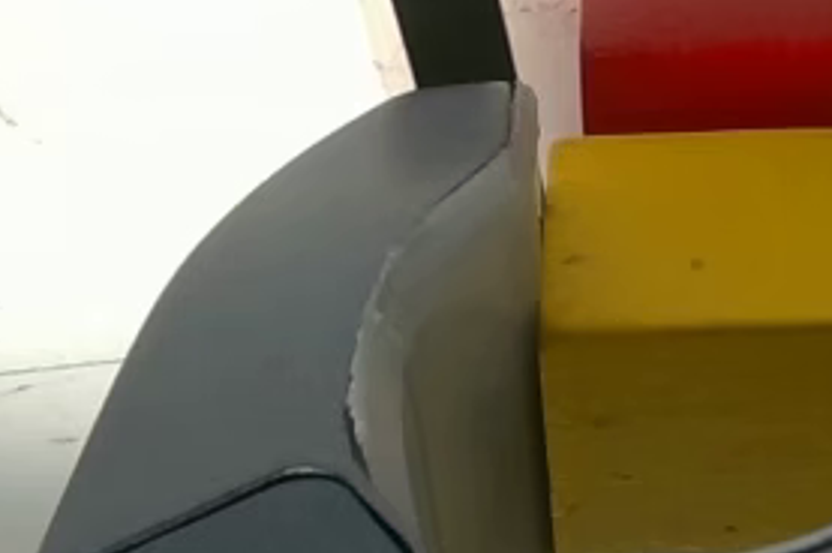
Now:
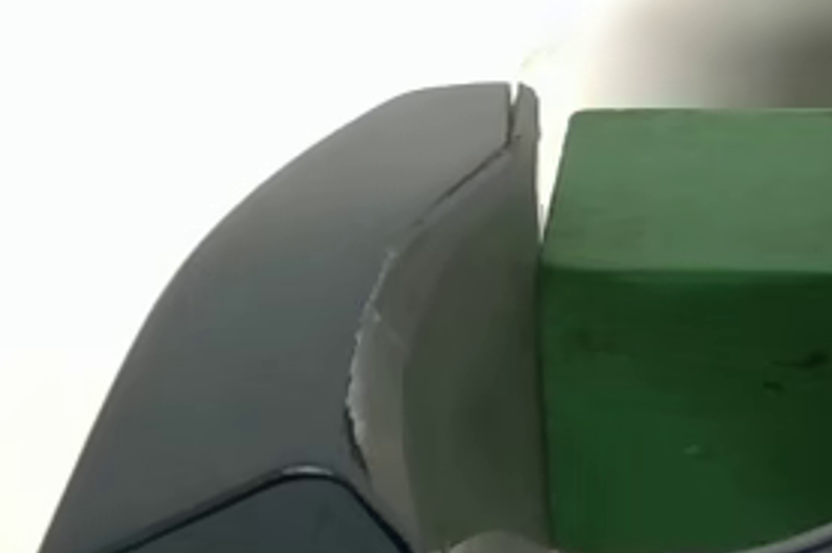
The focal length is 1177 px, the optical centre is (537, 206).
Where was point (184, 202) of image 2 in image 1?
out of view
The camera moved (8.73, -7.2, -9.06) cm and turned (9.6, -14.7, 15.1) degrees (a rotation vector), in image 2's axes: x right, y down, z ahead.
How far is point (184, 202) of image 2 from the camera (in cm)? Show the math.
In image 1: out of view, so can't triangulate
Depth by eye ≈ 25.9 cm
